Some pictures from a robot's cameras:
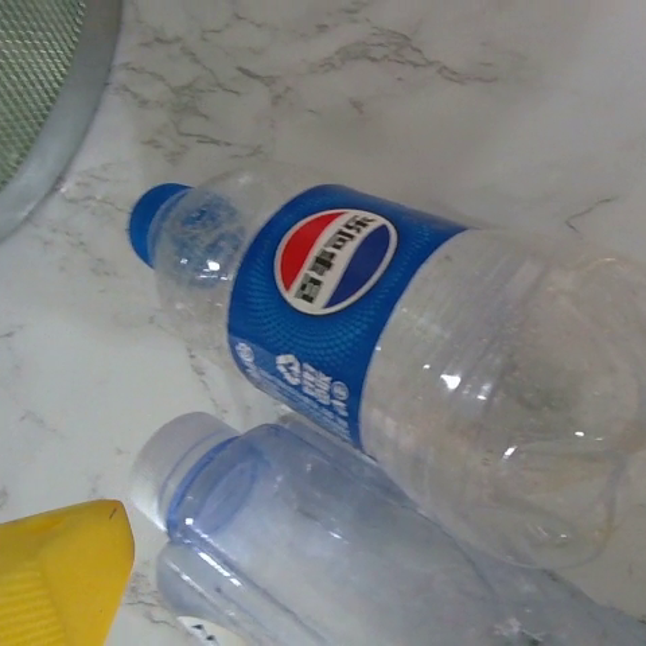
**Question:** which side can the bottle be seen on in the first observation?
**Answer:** right

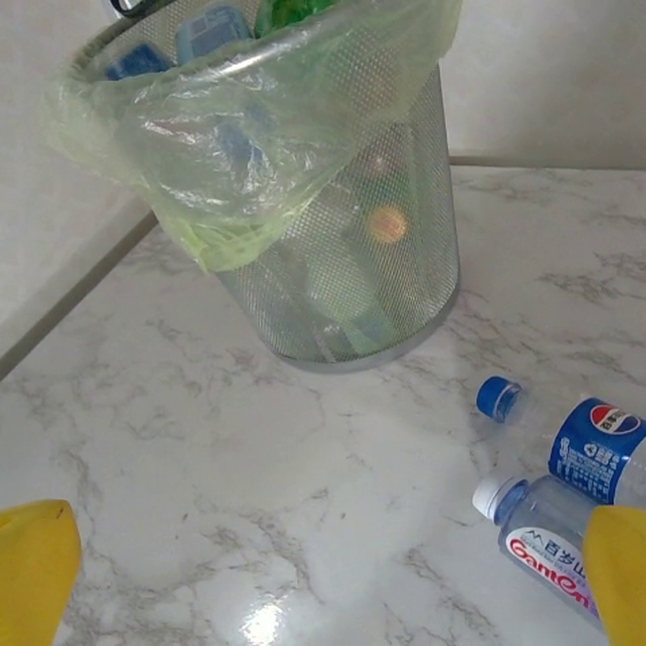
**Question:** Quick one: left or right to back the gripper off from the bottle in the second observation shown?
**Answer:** left

